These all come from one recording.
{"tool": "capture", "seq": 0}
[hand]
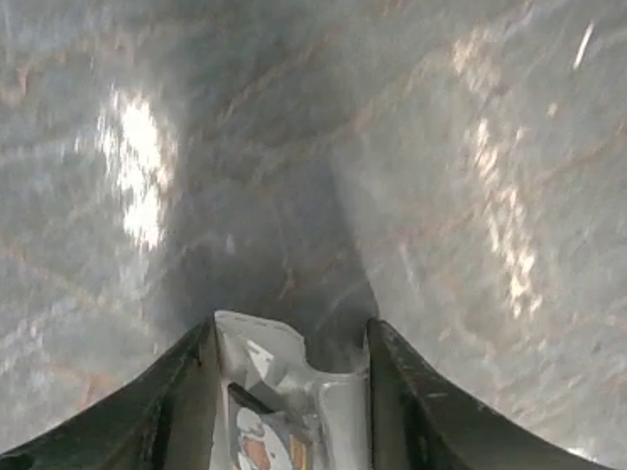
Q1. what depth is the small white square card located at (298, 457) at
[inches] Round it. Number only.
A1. 5

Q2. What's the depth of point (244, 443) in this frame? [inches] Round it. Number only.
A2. 6

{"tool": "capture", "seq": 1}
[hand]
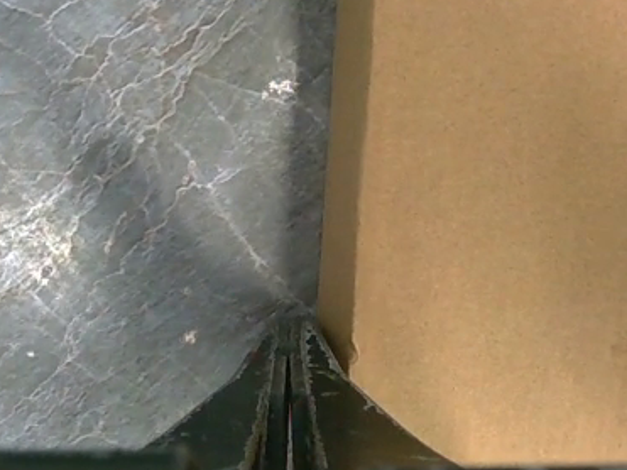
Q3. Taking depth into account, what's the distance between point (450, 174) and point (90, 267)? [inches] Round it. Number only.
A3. 3

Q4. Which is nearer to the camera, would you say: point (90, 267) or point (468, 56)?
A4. point (468, 56)

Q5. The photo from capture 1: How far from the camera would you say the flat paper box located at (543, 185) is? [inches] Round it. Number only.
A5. 5

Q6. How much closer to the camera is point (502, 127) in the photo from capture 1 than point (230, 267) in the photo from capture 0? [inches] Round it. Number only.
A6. 1

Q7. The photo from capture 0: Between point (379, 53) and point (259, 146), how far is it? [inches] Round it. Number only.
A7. 1

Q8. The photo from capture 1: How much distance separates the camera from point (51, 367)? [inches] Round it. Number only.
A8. 6

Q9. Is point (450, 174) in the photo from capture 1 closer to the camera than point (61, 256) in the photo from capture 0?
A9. Yes.

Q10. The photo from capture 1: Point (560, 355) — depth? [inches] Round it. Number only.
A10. 5

